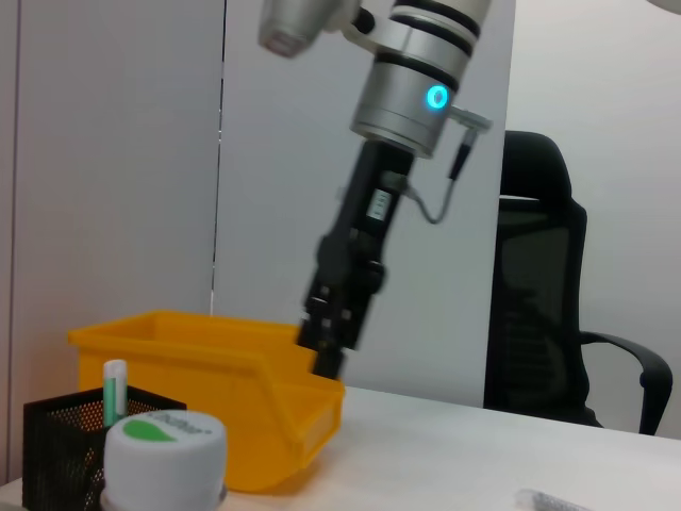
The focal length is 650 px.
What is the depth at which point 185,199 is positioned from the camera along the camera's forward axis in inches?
33.81

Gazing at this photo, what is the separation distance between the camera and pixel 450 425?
0.74 m

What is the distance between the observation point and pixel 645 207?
2.45 metres

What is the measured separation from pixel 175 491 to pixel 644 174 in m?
2.60

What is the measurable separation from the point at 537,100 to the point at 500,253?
0.94m

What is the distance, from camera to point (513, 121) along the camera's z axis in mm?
2563

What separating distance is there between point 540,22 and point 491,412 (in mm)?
2095

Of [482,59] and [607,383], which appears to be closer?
[482,59]

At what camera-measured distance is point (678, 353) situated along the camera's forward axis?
8.072ft

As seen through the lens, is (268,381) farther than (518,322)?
No

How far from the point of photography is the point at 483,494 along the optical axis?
56.8cm

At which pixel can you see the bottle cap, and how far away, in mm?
(165, 452), 162 mm

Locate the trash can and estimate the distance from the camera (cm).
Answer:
(203, 373), 53.1 cm

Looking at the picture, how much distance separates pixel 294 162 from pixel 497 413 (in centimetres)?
43.1

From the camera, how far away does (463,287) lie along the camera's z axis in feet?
2.82

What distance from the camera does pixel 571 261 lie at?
1.81m

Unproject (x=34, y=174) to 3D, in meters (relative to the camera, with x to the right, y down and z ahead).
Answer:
(-0.266, -0.075, 0.584)

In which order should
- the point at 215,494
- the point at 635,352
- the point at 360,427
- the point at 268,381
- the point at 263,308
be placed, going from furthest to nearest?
1. the point at 635,352
2. the point at 263,308
3. the point at 360,427
4. the point at 268,381
5. the point at 215,494

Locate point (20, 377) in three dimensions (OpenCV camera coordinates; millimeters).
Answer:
(-276, 106, 579)
